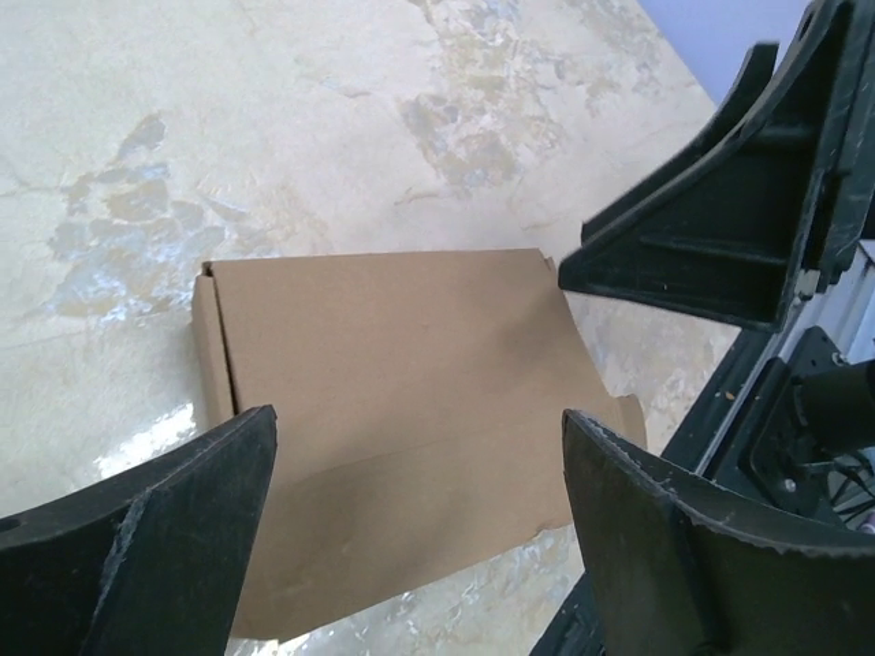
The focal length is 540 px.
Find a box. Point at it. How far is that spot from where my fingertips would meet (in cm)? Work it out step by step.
Where the fingertips would meet: pixel (416, 420), depth: about 14.8 cm
Box: pixel (420, 375), depth: about 22.9 cm
Forward = object depth - fingertip depth = 22.9 - 14.8 = 8.1 cm
Right of the fingertips: about -0.3 cm
Down from the fingertips: about -0.6 cm
Distance = sqrt(forward^2 + right^2 + down^2) = sqrt(8.1^2 + (-0.3)^2 + (-0.6)^2) = 8.1 cm
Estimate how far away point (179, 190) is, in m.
0.27
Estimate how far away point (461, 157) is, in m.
0.37
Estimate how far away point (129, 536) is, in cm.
7.8
